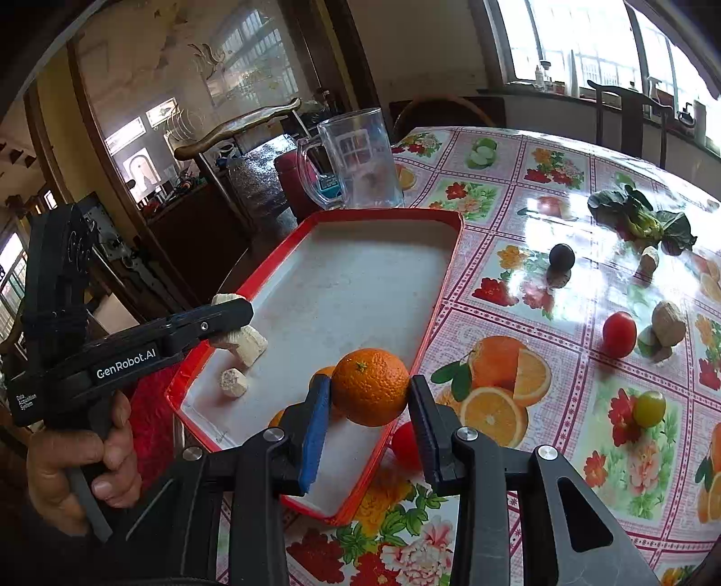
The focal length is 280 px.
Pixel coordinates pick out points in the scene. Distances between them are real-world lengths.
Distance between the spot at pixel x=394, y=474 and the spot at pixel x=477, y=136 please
0.504 m
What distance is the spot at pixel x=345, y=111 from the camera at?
1.292 m
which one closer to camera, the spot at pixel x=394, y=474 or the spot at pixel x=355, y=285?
the spot at pixel x=394, y=474
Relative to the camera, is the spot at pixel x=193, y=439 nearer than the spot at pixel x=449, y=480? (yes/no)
no
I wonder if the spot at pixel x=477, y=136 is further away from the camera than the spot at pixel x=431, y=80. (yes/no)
no
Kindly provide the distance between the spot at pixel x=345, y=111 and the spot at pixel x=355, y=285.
1.512 m
